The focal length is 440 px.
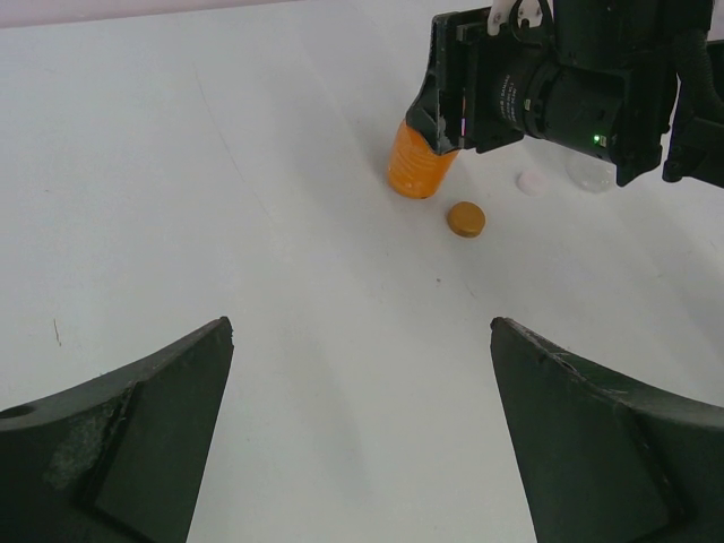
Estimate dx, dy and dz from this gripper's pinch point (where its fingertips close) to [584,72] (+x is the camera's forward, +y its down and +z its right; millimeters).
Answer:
(110, -138, 131)

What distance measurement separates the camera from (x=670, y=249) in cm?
51.8

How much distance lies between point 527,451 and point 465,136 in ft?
0.934

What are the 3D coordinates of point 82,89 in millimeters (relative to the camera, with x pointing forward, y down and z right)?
(473, -200, -307)

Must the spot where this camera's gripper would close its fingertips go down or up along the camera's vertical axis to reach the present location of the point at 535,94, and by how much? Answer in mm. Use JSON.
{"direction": "up", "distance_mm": 135}

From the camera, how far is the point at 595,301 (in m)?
0.465

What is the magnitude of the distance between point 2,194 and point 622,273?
0.631 meters

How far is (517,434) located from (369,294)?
0.303m

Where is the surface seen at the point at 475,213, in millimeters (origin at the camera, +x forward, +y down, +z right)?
(479, -67, 119)

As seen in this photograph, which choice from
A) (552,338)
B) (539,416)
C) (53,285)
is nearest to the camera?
(539,416)

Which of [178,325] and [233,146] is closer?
[178,325]

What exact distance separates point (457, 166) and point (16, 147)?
457 mm

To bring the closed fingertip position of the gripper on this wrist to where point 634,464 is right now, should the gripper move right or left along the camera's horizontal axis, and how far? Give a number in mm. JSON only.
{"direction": "right", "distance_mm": 45}

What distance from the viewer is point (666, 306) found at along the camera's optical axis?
479mm

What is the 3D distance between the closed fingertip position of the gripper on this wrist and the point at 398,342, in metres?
0.262

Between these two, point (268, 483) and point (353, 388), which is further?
point (353, 388)

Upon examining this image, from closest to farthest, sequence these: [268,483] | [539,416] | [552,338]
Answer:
[539,416] < [268,483] < [552,338]

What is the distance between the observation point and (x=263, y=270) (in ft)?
1.359

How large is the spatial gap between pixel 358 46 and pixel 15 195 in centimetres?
43.0

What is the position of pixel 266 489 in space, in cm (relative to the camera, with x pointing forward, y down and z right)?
(33.3, 16.2, -7.5)

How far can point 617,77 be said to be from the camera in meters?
0.245

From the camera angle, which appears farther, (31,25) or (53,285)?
(31,25)

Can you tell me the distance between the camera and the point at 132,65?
50.2 cm

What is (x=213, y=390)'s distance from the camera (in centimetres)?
13.0

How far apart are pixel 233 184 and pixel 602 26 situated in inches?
13.59

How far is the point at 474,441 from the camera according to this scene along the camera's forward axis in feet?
1.235

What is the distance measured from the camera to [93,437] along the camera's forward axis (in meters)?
0.074
